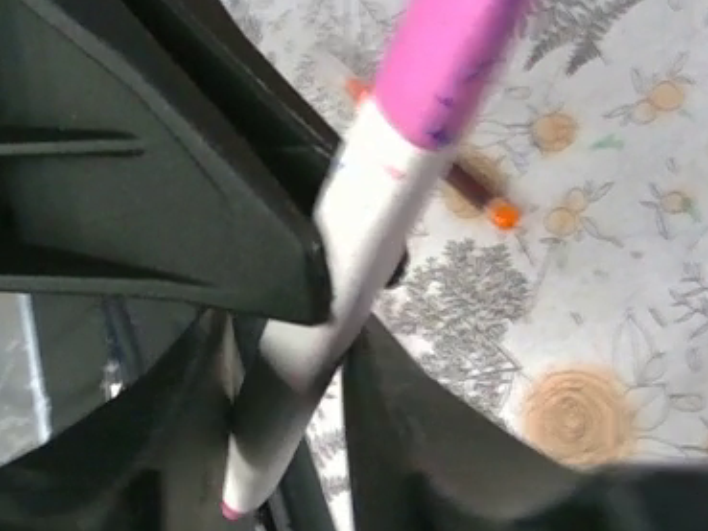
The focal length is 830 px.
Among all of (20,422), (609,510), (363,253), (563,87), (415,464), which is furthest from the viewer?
(20,422)

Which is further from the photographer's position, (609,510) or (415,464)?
(415,464)

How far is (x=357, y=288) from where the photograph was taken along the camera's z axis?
0.359 ft

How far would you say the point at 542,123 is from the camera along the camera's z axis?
34.5cm

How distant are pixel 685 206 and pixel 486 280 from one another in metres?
0.079

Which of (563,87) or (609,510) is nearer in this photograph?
(609,510)

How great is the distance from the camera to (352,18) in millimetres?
417

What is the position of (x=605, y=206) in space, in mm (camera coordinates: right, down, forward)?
(95, -23, 322)

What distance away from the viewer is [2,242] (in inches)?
5.70

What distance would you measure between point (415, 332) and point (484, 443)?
26.7 centimetres

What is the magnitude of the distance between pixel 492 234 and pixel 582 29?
0.093m

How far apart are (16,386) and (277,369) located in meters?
0.411

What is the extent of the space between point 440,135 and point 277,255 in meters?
0.030

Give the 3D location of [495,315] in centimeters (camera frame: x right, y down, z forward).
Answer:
(5.5, 1.9, 33.5)

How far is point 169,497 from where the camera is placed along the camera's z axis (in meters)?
0.066

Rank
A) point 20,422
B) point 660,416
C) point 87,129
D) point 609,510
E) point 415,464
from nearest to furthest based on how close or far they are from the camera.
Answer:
point 609,510, point 415,464, point 87,129, point 660,416, point 20,422

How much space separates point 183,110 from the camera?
112 millimetres

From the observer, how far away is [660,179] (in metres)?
0.313

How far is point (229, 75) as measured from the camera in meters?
0.121

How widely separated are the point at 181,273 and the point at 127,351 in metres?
0.333

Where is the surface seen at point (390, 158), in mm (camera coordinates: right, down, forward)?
(4, -12, 95)

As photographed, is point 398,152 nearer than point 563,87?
Yes

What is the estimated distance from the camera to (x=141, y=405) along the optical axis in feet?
0.311
